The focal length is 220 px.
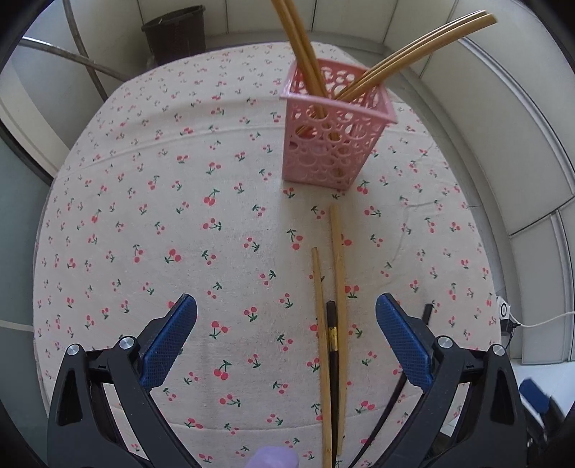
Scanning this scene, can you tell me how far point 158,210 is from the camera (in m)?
0.19

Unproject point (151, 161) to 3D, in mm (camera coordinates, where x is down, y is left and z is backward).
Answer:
(-85, 158, -212)

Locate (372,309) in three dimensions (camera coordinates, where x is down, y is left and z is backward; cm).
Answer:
(6.4, -7.4, -17.4)

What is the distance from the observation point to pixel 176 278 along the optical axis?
173 millimetres

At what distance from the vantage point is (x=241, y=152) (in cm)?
22.1

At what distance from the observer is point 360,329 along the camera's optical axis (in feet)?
0.55

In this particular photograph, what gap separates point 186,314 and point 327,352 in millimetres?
117

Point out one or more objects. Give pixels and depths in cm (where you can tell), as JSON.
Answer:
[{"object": "dark waste bin", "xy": [175, 32]}, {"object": "metal pole", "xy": [72, 57]}, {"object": "black gold-banded chopstick", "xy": [332, 345], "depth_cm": 15.9}, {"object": "cherry-print tablecloth", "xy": [161, 215], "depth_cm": 19.1}, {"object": "pink perforated basket", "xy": [334, 144], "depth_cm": 15.3}]

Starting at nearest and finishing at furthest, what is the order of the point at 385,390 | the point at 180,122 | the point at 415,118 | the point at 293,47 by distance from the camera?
the point at 293,47
the point at 385,390
the point at 180,122
the point at 415,118

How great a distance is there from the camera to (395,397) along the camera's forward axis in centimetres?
14.4

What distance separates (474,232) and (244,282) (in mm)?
279

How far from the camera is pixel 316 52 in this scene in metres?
0.31

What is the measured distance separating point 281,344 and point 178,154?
0.721ft

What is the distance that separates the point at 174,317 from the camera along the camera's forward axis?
0.274ft

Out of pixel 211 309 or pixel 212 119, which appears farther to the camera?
pixel 212 119

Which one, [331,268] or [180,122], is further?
[180,122]

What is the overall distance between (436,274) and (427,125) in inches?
30.36

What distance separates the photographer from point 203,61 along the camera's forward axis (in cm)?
28.5
